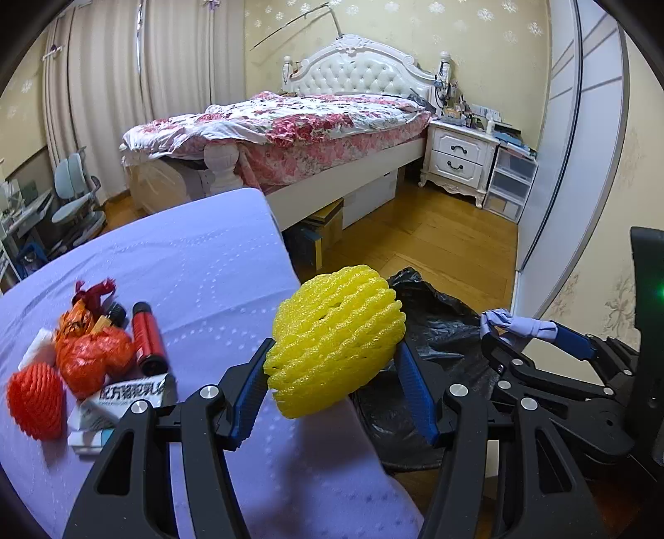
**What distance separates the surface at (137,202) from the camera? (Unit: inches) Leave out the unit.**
63.7

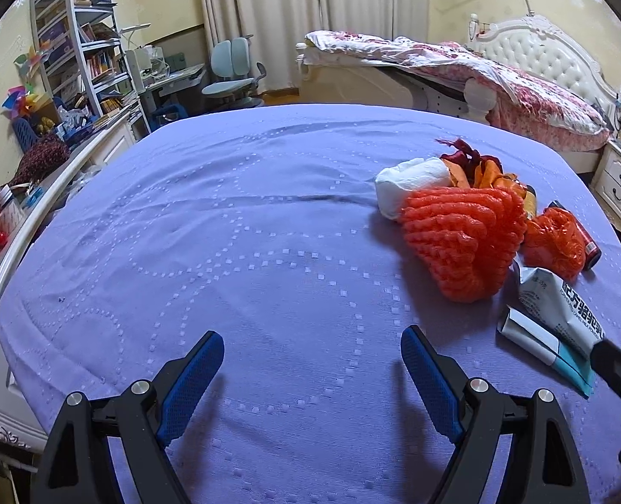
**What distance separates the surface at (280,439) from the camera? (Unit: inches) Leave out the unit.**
3.7

